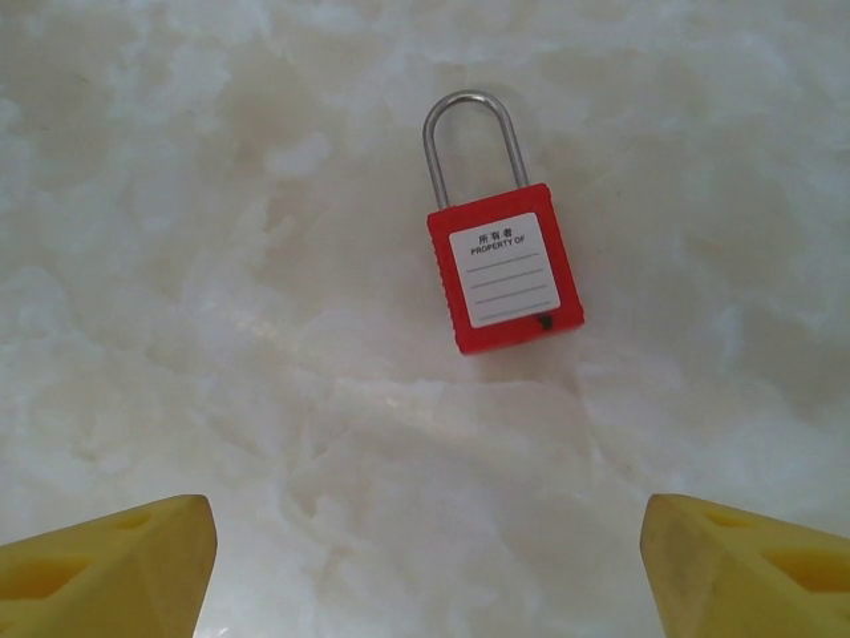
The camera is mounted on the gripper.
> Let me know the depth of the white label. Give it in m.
0.16 metres.
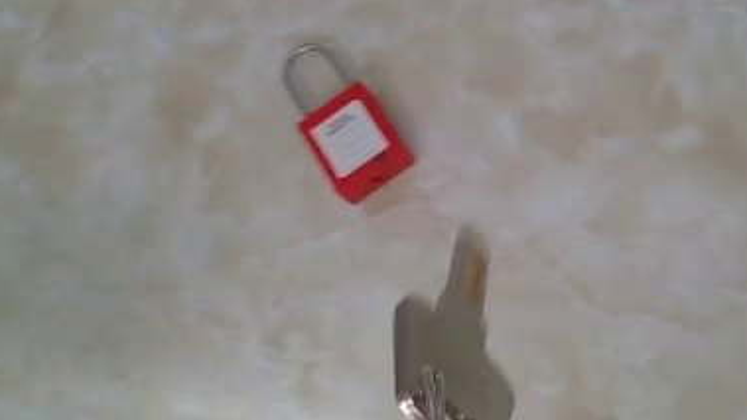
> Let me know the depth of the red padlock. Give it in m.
0.37 metres.
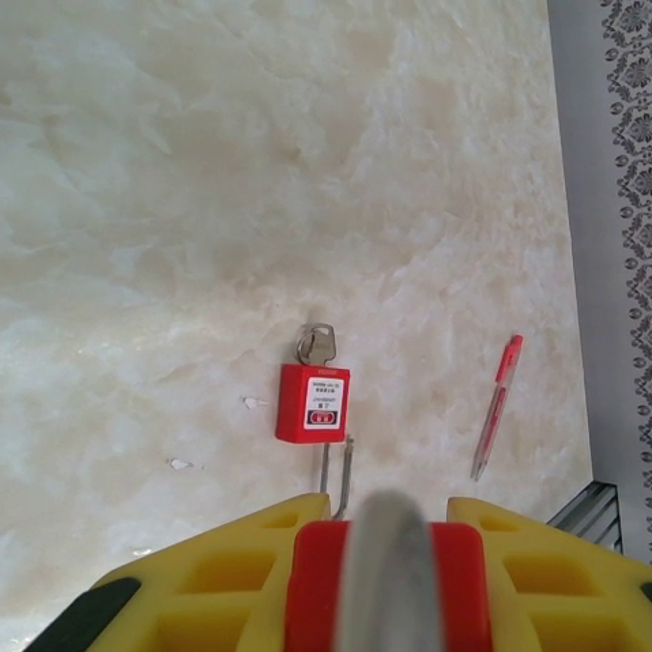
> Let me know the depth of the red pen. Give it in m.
0.51 metres.
